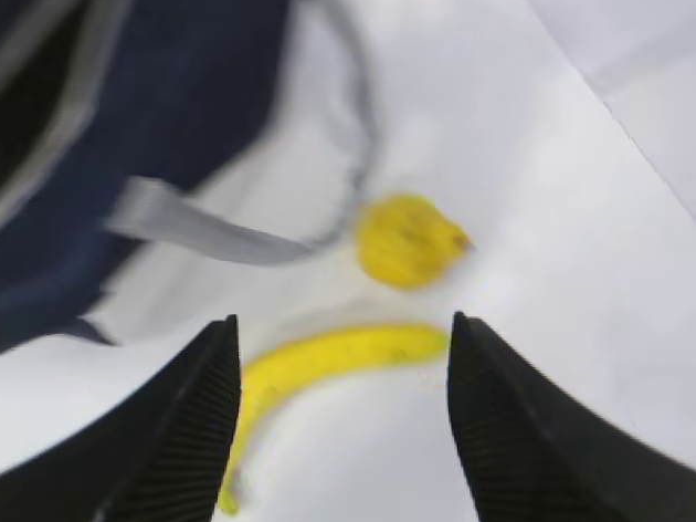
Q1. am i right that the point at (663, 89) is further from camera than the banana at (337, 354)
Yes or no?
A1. Yes.

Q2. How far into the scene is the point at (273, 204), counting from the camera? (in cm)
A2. I'd say 38.8 centimetres.

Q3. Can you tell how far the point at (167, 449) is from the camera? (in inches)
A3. Depth: 3.1 inches.

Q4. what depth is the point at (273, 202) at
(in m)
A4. It's 0.388 metres away.

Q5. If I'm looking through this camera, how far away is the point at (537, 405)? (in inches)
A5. The depth is 3.3 inches.

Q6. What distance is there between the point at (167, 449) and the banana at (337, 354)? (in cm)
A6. Roughly 31.1 centimetres in a straight line.

